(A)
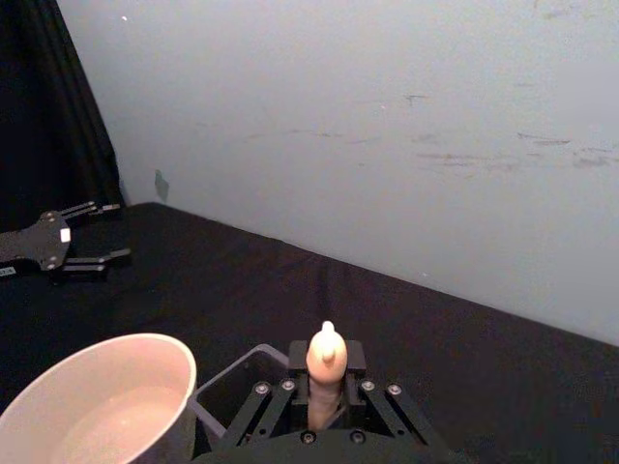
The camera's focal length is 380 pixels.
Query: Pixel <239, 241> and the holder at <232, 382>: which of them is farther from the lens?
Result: Pixel <239, 241>
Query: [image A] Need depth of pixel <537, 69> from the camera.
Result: Roughly 307 mm
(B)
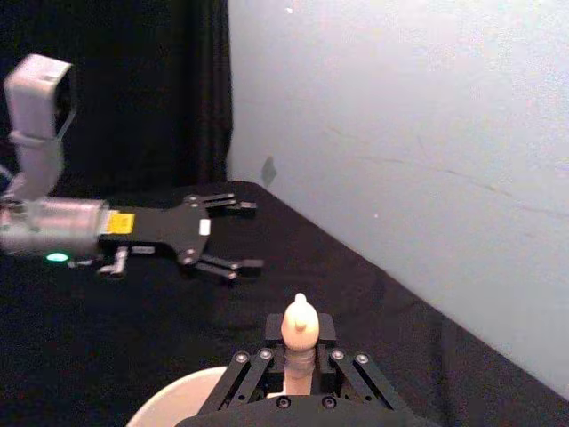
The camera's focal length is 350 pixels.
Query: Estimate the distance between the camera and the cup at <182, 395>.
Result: Roughly 250 mm
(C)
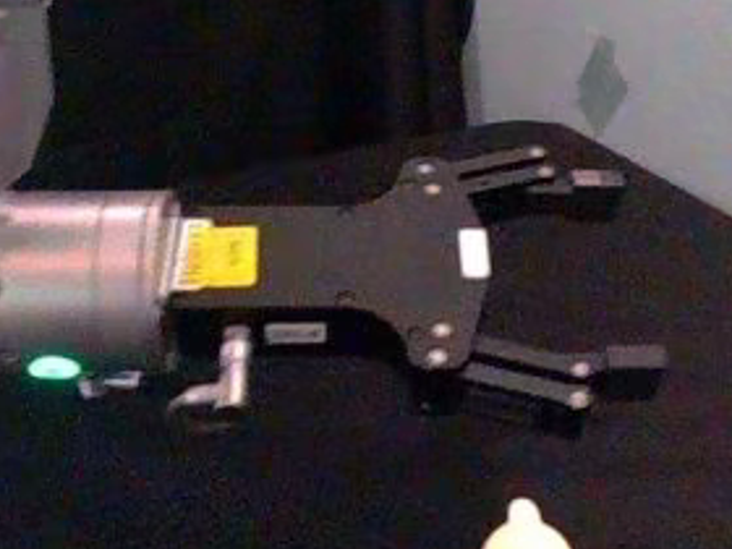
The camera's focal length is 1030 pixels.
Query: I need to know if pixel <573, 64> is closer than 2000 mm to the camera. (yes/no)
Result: Yes
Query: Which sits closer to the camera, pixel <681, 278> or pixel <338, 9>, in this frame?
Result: Pixel <681, 278>
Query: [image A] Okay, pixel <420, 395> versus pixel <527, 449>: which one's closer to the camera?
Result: Pixel <527, 449>
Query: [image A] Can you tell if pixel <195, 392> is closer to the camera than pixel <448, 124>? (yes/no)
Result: Yes
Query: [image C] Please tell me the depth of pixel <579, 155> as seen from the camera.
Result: Roughly 750 mm
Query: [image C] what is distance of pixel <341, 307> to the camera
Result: Roughly 307 mm
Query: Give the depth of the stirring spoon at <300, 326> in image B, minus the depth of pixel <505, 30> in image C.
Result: -739 mm
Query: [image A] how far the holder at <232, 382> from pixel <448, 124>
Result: Roughly 309 mm
